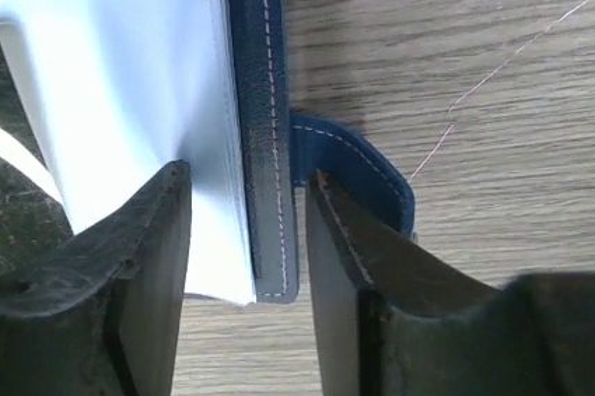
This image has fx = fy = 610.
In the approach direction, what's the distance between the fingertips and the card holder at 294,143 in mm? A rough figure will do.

7 millimeters

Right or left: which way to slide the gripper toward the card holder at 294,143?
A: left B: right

B

